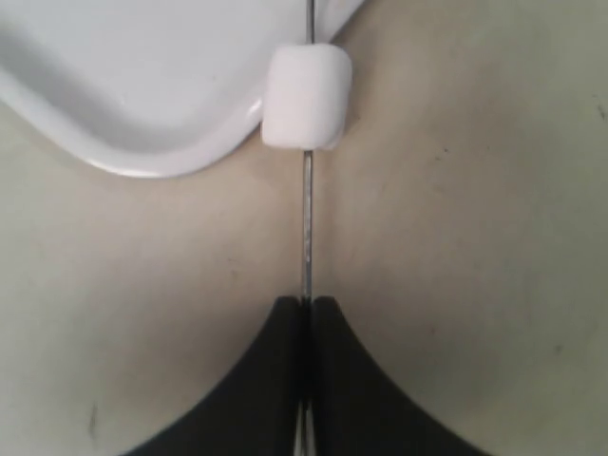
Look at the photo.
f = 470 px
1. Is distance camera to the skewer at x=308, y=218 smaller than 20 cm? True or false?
true
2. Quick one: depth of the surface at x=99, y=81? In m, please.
Close to 0.132 m.
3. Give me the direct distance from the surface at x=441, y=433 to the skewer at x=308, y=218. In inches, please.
They're about 2.9 in apart.
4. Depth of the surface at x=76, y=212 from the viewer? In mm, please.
I'd estimate 125 mm.
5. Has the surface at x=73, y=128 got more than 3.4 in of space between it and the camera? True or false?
true
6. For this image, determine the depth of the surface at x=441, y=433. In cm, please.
The camera is 6.4 cm from the surface at x=441, y=433.
